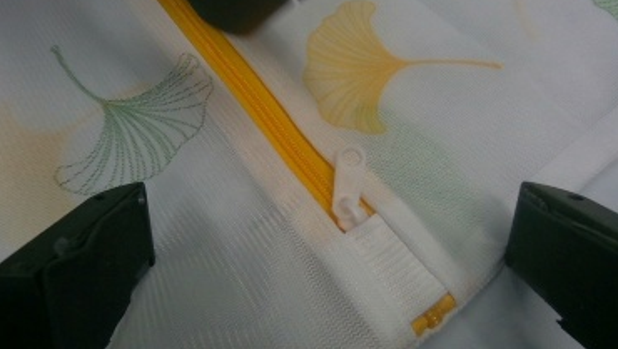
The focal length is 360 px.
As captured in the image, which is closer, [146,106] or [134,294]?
[134,294]

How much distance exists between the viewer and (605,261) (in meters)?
0.062

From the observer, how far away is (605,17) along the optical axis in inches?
5.23

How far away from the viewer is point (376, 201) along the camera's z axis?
102 mm

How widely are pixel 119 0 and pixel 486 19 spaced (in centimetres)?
13.4

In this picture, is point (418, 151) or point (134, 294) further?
point (418, 151)

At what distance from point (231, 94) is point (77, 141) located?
4.9 centimetres

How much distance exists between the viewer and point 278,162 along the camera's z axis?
10.6 cm

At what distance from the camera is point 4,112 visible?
0.112 m

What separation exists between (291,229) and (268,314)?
0.066 feet

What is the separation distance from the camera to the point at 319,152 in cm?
10.7

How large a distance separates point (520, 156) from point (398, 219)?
39mm

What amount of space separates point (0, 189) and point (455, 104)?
0.132m

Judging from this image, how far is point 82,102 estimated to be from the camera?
0.113 meters

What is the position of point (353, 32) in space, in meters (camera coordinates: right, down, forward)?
(0.015, -0.049, 0.127)

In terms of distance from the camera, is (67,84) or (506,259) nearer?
(506,259)

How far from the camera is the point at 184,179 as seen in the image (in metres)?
0.103

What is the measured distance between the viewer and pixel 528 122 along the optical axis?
0.114 meters

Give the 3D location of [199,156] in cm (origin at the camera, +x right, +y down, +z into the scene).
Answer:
(-3.2, -0.5, 10.6)

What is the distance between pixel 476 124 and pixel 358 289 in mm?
65

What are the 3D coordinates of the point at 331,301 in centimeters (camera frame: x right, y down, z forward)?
(0.5, 2.9, 8.2)
